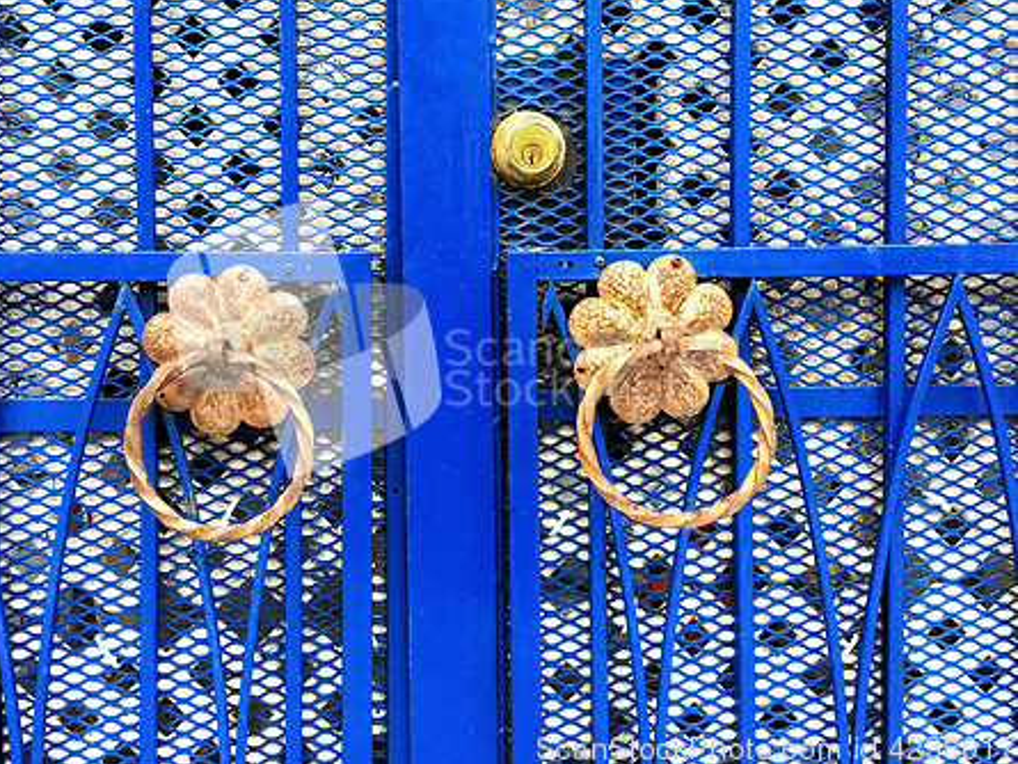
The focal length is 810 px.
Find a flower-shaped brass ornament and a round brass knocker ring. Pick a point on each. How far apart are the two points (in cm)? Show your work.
Flower-shaped brass ornament: pixel (659, 369), depth ≈ 46.3 cm
Round brass knocker ring: pixel (675, 518), depth ≈ 44.0 cm
Difference across the image ≈ 8.0 cm
Depth difference = 46.3 - 44.0 = 2.3 cm
Distance = sqrt(difference across the image^2 + depth difference^2) = sqrt(8.0^2 + 2.3^2) = 8.3 cm
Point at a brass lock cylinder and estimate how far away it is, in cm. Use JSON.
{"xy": [527, 149], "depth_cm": 47.5}
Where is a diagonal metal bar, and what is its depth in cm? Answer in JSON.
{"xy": [893, 524], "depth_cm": 50.8}
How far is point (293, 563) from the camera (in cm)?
49.3
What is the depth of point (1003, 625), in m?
0.530
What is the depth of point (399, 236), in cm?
50.3
